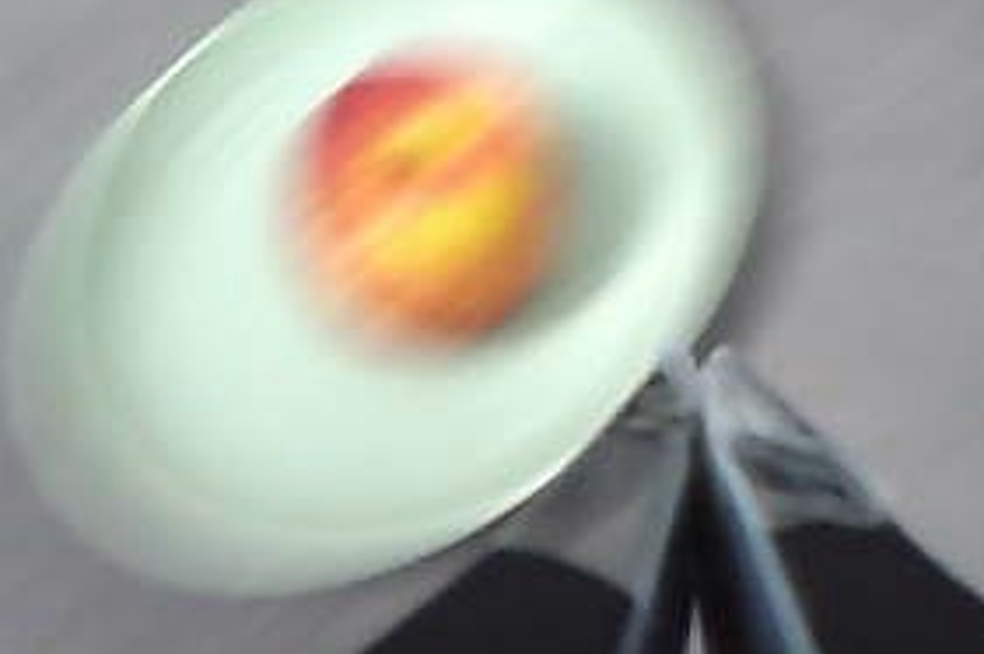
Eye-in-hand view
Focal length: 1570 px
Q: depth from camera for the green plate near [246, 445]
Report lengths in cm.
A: 43.5 cm
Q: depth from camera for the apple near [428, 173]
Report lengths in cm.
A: 39.8 cm
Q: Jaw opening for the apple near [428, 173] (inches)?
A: 2.7 in
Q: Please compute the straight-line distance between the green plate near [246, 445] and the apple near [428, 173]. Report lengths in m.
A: 0.102 m
